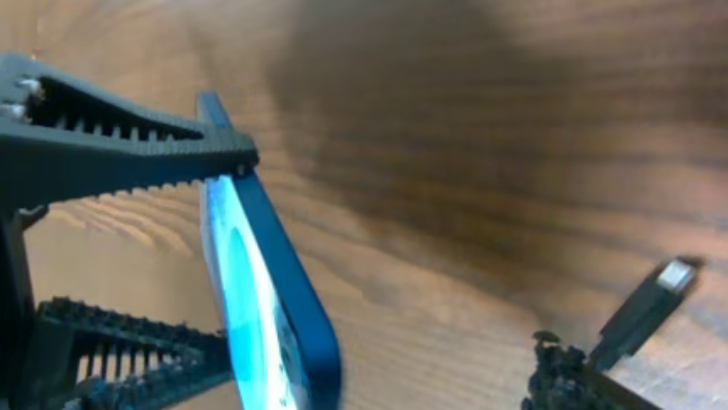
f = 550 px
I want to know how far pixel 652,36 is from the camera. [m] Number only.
0.173

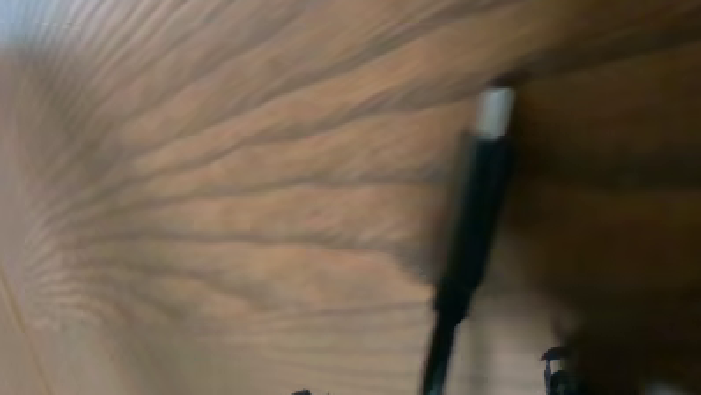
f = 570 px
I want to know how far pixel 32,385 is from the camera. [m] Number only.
0.723

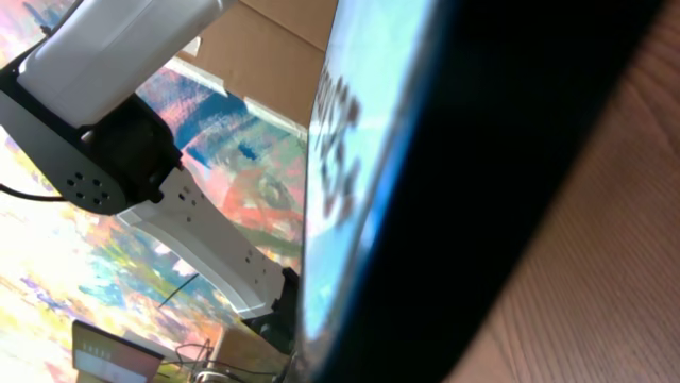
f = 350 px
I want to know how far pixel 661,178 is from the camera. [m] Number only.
0.240

